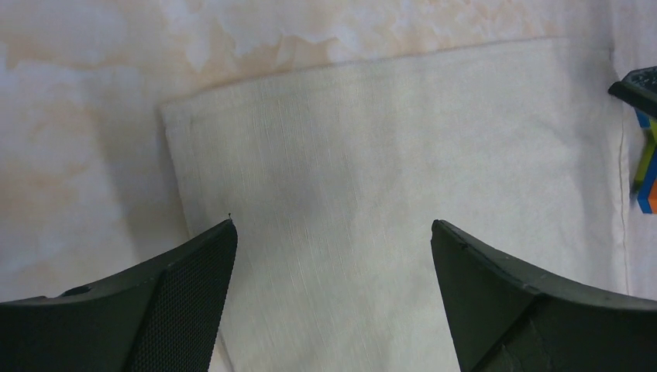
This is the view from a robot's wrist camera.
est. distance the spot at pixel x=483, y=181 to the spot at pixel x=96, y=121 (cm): 25.0
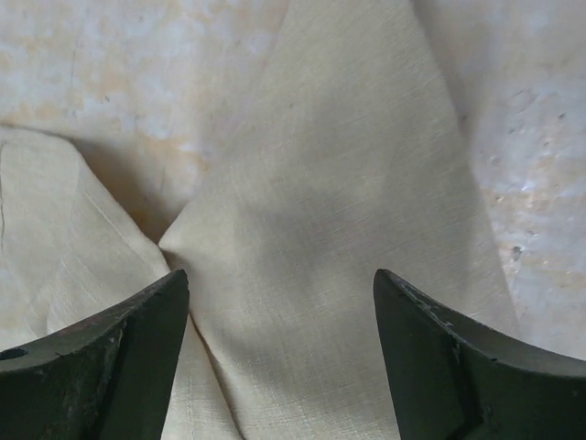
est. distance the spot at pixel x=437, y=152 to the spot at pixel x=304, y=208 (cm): 6.3
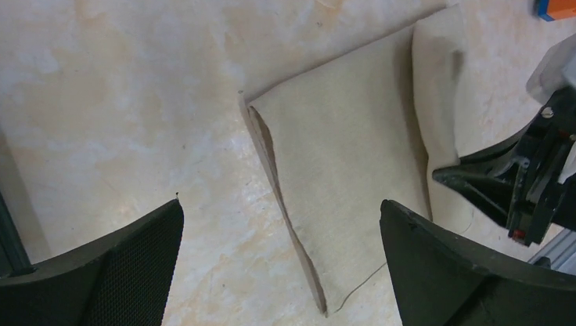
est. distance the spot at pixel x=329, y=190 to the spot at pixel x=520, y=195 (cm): 15.7
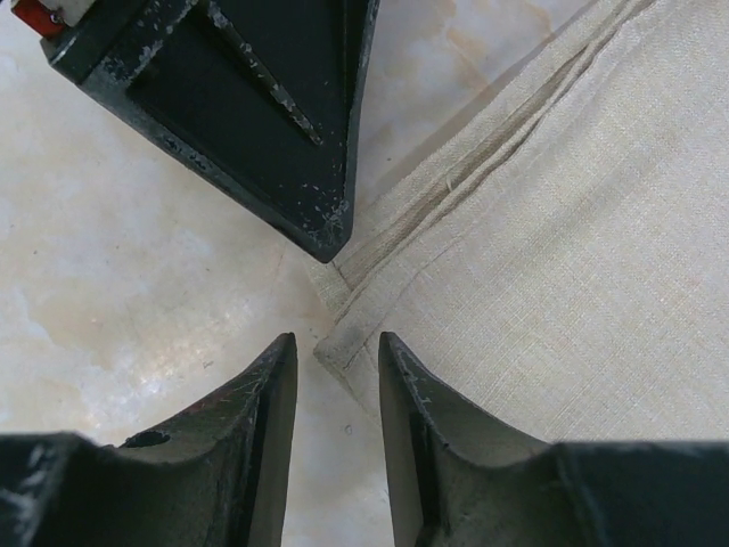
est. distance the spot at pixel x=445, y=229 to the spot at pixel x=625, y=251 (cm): 7.0
